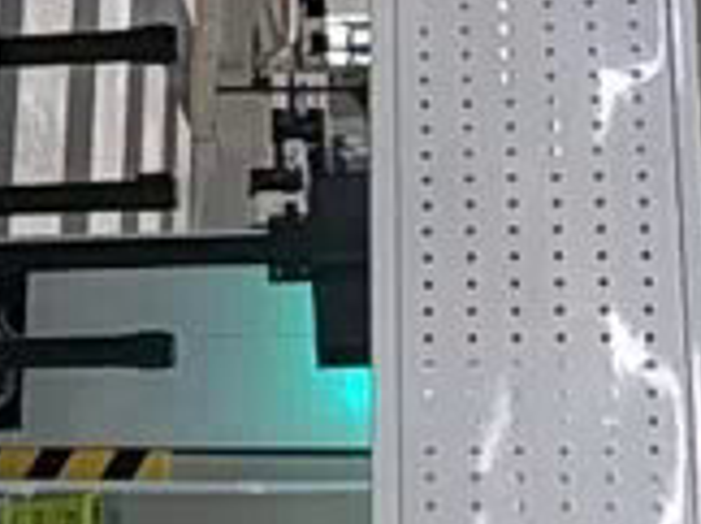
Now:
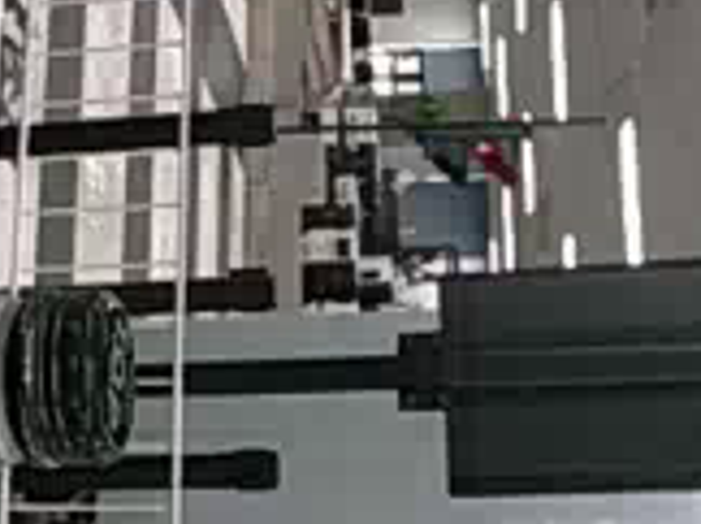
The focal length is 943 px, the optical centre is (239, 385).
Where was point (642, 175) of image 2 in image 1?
hidden
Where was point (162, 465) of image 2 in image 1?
[73, 346]
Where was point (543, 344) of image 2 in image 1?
hidden
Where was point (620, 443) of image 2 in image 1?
hidden
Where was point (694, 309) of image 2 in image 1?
hidden
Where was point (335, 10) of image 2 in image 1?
out of view
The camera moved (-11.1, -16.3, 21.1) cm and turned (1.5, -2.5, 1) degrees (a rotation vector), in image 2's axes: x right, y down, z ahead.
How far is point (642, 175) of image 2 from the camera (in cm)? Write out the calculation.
Same point in image 1: hidden, so can't triangulate
Depth ≈ 550.4 cm
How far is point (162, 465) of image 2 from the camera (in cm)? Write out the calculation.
Same point in image 1: (73, 346)
Lens distortion: small
Corrected for the turn = (73, 346) rotated by (-1.5, 2.5, -1) degrees = (115, 373)
Parallax in y = 373 − 465 = -92 px
Pixels from centre = 373 − 385 = -12 px
Depth = (focal length × move down − pixels from centre × move ahead) / parallax = (943 × (-16.3) − (-12) × 21.1) / (-92) = (-15370.9 − (-253.2)) / (-92) = -15117.7 / (-92) = 164.3 cm
